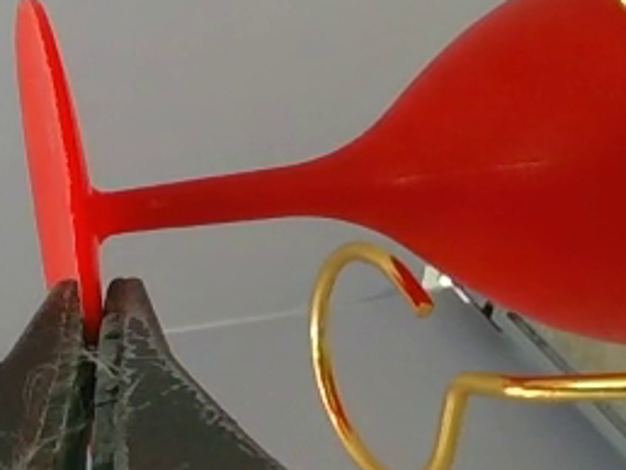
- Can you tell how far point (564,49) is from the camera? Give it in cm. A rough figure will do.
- Depth: 15 cm.
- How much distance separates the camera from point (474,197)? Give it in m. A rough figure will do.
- Roughly 0.14 m from the viewpoint.
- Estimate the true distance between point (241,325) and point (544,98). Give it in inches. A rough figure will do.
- Roughly 20 in in a straight line.
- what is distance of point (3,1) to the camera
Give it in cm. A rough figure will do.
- 43 cm.
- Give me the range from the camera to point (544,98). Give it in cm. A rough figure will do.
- 14 cm from the camera.
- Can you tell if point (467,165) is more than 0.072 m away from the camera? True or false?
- true
